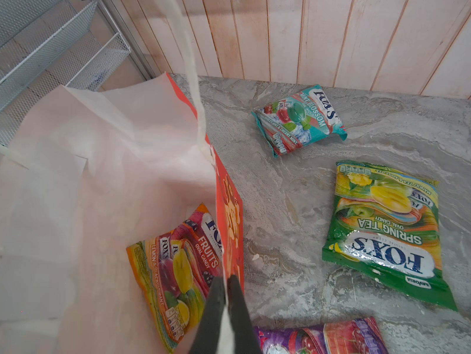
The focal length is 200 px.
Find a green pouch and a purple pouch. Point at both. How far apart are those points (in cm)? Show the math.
Green pouch: pixel (384, 233), depth ~ 25.5 cm
Purple pouch: pixel (319, 337), depth ~ 23.7 cm
Gap in the image plane ~ 14.4 cm
Depth gap = 25.5 - 23.7 = 1.8 cm
Total distance = sqrt(gap in the image plane**2 + depth gap**2) = sqrt(14.4**2 + 1.8**2) = 14.5 cm
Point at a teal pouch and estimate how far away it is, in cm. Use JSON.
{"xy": [298, 120], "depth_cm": 37.0}
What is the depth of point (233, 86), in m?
0.521
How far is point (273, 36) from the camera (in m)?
0.403
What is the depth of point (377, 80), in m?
0.381
